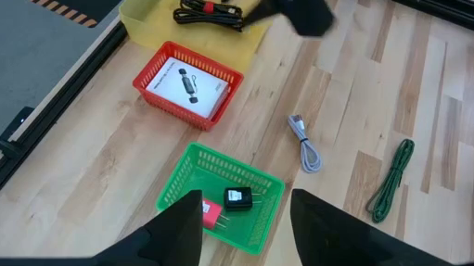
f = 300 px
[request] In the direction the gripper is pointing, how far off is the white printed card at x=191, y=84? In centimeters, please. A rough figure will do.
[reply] 42
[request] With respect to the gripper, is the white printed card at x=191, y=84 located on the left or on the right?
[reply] left
